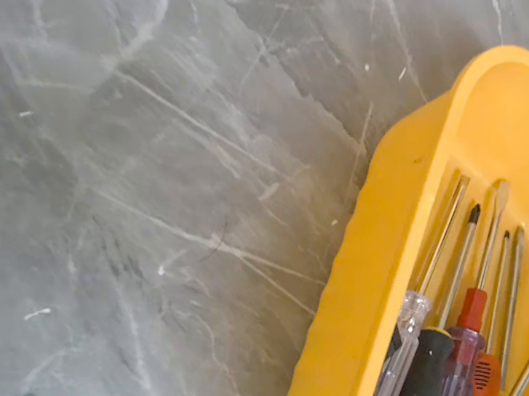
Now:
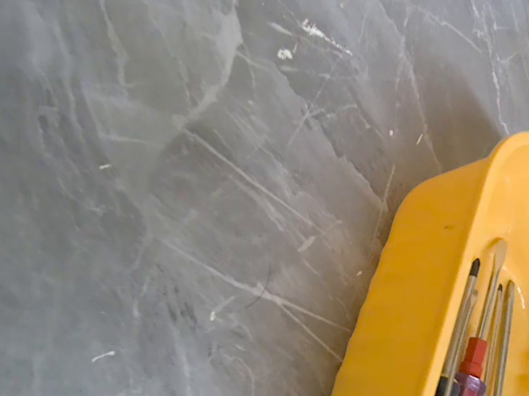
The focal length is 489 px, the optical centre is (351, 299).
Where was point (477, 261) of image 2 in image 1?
[477, 207]
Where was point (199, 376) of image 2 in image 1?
[148, 333]
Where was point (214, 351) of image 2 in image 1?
[165, 307]
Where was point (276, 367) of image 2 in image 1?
[238, 323]
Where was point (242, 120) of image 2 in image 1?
[184, 59]
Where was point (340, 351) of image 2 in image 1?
[314, 305]
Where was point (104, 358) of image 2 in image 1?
[38, 316]
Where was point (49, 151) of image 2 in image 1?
out of view
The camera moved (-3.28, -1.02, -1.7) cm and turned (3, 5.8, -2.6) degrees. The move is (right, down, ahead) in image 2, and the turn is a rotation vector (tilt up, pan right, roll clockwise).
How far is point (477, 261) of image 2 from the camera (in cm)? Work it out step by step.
In image 1: (477, 207)
Lens distortion: small, but non-square pixels can throw off triangulation
Depth by eye ≈ 30.3 cm
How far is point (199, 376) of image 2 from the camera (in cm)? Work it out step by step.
In image 1: (148, 333)
Lens distortion: small
Without the rotation = (148, 333) rotated by (-3, -5.8, 2.6) degrees = (84, 350)
Shift in x = 84 - 199 = -115 px
Pixels from centre = 84 - 351 = -267 px
Depth = (focal length × move right - pixels from centre × move ahead) / shift = (489 × (-3.28) - (-267) × (-1.7)) / (-115) = (-1603.92 - 453.9) / (-115) = -2057.82 / (-115) = 17.9 cm
